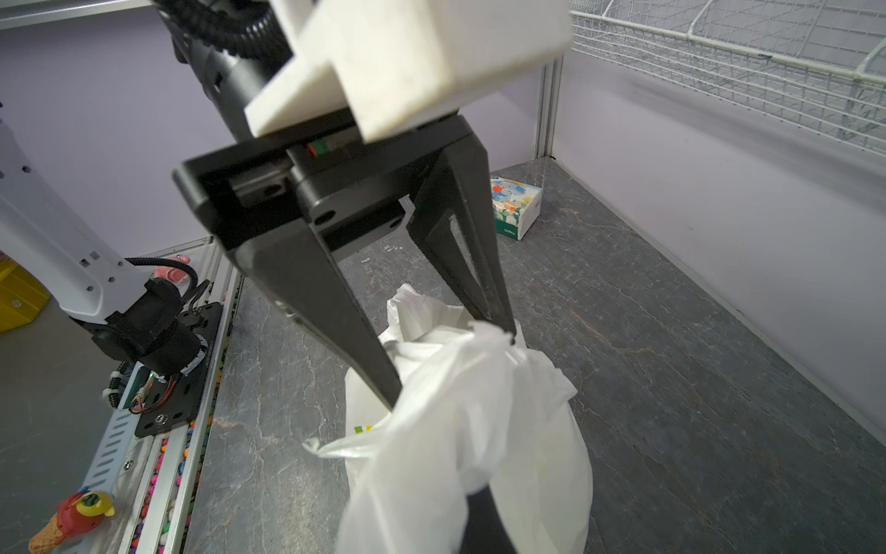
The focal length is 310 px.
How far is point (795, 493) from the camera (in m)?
0.294
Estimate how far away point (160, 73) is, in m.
0.504
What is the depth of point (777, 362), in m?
0.375
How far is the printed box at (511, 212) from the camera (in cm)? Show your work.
Physical size ≈ 10.1 cm
Opposite edges: (506, 236), (518, 181)
Size in the image = sqrt((518 - 506)^2 + (236 - 181)^2) = 56 px
Distance from the camera = focal length * physical size / size in the image = 310 * 10.1 / 56 = 55.9 cm
